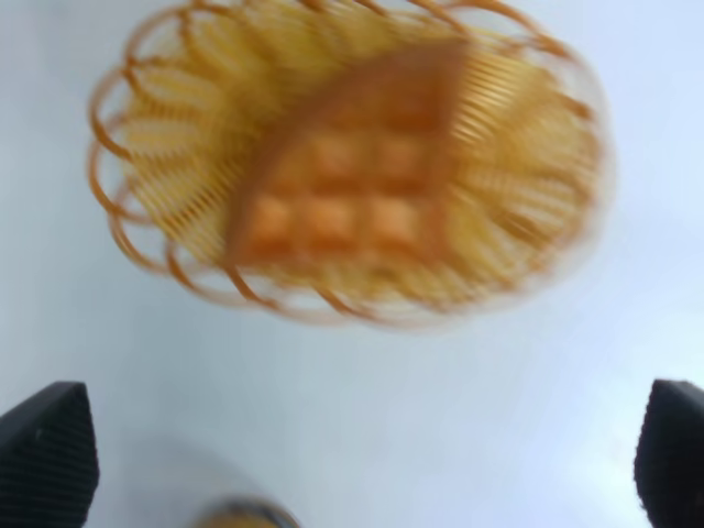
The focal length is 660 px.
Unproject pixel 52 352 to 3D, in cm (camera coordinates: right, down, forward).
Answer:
(-13.7, 3.9, 30.9)

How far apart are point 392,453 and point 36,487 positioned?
0.210 meters

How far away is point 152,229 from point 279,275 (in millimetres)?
62

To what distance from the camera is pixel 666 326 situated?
0.270 m

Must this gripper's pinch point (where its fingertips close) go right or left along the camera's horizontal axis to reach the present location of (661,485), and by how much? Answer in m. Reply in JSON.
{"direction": "right", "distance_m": 0.048}

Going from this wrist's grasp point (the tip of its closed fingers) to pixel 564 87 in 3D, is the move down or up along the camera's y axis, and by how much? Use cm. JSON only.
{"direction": "up", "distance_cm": 10.1}

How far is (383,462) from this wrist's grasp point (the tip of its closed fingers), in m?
0.182

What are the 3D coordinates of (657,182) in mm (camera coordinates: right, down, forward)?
(120, -34, 262)

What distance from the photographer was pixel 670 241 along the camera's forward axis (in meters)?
0.265

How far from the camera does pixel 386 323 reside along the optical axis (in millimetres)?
283

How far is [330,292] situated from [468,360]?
0.214 ft

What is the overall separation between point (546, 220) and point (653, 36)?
7.9 centimetres

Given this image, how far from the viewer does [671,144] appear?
0.259 m

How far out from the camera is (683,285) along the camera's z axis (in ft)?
0.877

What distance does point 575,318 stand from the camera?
27.4 centimetres

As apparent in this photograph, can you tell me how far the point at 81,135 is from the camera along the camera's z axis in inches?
11.38

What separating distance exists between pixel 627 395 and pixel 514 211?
0.296 feet

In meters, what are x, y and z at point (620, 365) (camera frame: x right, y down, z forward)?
(0.112, 0.040, 0.275)

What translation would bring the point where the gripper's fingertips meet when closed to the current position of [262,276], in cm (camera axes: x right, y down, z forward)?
(-4.2, -2.7, 16.4)

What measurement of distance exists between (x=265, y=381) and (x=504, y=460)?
10.9cm

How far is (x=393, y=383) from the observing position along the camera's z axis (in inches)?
11.32

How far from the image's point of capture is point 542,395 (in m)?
0.281
